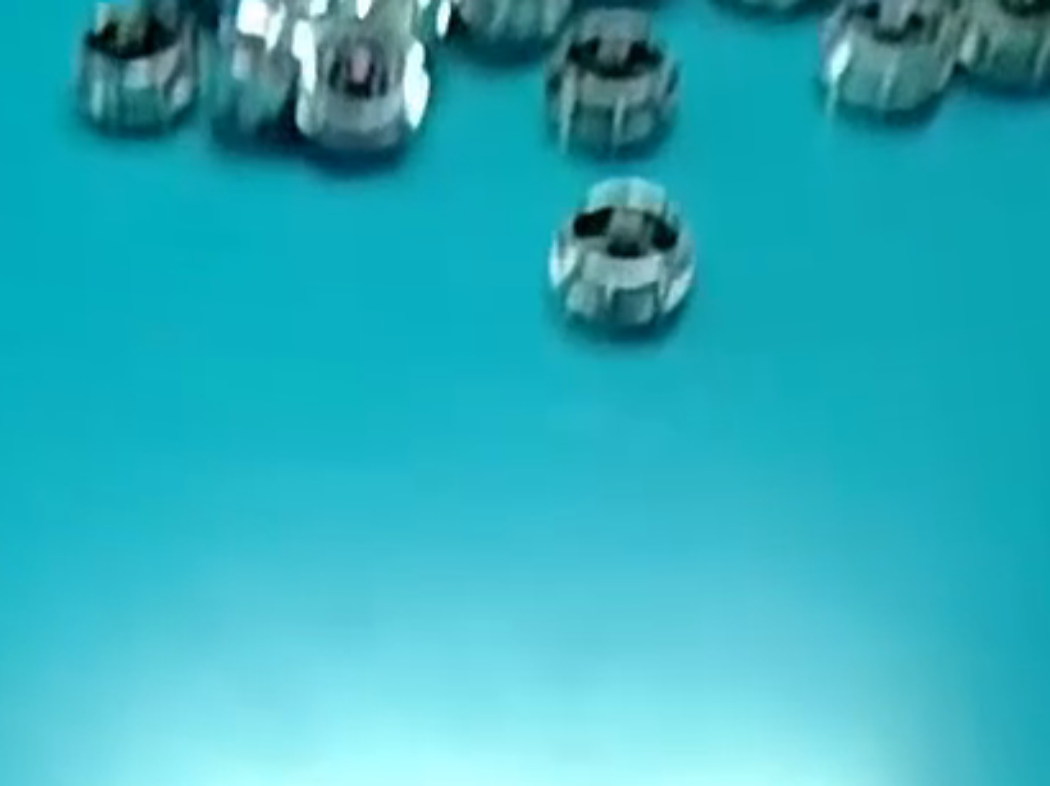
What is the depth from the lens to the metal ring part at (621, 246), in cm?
33.9
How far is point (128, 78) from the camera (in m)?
0.37
